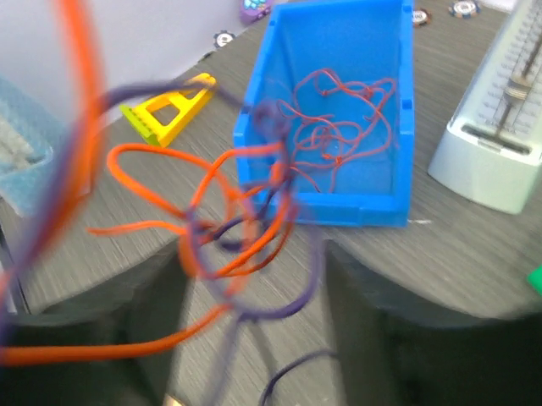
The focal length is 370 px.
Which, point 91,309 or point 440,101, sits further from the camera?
point 440,101

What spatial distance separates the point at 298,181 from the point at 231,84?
0.218 meters

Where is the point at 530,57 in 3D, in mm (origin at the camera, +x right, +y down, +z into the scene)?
(181, -102, 257)

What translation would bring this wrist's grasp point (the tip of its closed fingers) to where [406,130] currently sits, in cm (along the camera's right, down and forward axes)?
(11.1, -7.3, 13.5)

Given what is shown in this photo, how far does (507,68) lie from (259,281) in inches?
10.76

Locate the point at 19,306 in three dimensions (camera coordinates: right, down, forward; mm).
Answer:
(-290, 120, 412)

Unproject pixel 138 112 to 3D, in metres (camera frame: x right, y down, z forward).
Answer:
(-0.193, -0.131, 0.526)

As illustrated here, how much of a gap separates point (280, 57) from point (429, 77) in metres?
0.193

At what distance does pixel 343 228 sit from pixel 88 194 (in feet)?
1.112

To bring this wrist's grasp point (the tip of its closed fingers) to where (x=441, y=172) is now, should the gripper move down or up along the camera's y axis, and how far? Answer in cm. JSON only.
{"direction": "up", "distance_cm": 4.8}

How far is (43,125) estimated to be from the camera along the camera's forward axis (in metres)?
0.440

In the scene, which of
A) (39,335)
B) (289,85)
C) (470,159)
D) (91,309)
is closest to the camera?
(39,335)

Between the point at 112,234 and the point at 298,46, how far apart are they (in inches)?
12.73

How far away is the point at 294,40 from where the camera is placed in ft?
1.456

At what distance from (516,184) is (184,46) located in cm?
54.7

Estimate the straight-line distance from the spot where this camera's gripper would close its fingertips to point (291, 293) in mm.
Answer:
214

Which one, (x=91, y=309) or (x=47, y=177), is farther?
(x=47, y=177)

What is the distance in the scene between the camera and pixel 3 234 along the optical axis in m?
0.488

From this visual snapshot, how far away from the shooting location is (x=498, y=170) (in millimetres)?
321

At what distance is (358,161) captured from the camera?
0.411m

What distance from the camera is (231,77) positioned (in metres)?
0.550

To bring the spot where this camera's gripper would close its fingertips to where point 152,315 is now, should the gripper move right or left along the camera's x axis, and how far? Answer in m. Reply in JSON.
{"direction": "left", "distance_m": 0.024}

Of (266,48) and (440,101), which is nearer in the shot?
(266,48)

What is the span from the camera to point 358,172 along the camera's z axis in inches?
15.91

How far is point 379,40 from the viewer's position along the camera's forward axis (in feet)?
1.393

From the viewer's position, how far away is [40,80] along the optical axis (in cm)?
52.3

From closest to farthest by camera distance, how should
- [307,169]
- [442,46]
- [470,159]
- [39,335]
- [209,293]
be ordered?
[39,335]
[470,159]
[209,293]
[307,169]
[442,46]
